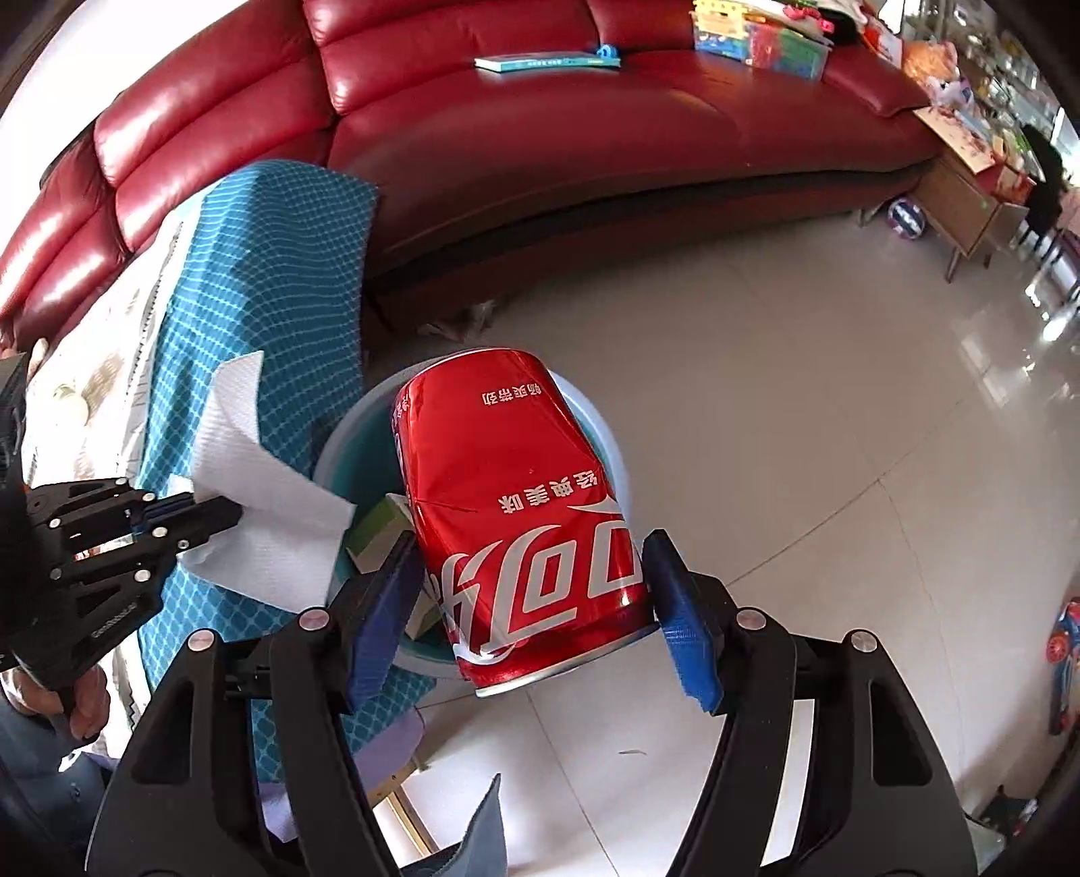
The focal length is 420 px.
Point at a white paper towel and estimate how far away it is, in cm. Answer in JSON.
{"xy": [279, 555], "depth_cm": 17.7}
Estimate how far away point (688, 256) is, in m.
0.884
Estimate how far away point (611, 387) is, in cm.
76.9
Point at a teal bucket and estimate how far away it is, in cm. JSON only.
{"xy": [358, 467], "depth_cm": 31.2}
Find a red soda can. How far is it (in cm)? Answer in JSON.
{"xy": [523, 534], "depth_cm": 9.7}
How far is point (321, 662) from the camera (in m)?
0.064
